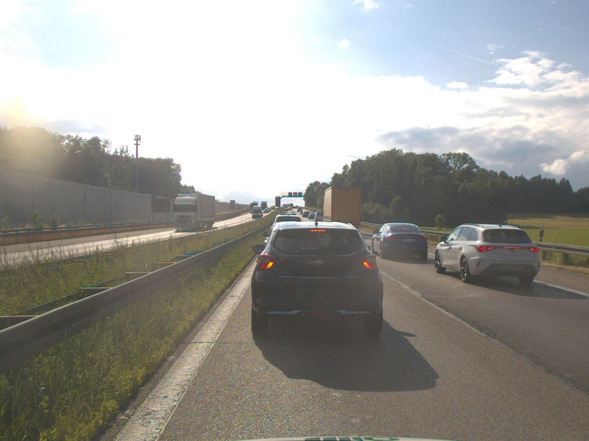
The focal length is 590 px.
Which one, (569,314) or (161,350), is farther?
(569,314)

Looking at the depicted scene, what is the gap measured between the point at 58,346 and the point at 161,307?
2983 millimetres

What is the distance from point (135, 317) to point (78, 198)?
2675 inches

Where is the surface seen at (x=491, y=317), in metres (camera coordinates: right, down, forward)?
(3.11, 1.46, 9.28)

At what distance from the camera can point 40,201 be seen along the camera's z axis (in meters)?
60.4

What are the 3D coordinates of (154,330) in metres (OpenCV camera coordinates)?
(-1.67, 1.26, 7.17)

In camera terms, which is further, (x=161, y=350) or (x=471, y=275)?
(x=471, y=275)

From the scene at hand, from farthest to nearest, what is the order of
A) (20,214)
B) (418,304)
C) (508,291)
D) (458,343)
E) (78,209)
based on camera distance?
(78,209) → (20,214) → (508,291) → (418,304) → (458,343)

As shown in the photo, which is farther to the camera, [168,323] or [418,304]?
[418,304]

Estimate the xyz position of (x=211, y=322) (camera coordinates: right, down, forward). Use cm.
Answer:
(-121, 142, 879)

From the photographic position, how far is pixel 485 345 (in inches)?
284

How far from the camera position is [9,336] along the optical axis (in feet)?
15.8

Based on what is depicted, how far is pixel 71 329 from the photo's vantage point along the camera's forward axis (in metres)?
5.41

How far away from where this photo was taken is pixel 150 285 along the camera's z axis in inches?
339

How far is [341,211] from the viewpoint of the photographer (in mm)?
50856

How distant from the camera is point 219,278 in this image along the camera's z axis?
13.5 m

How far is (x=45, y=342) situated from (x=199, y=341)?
2.81 metres

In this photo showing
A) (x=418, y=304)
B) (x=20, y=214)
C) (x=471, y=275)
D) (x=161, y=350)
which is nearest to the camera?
(x=161, y=350)

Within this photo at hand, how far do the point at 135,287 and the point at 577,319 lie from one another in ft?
21.9

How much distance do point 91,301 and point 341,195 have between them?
1790 inches

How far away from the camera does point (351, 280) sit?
24.6 ft

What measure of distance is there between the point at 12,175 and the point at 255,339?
53.3 m

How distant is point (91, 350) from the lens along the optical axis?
17.7ft
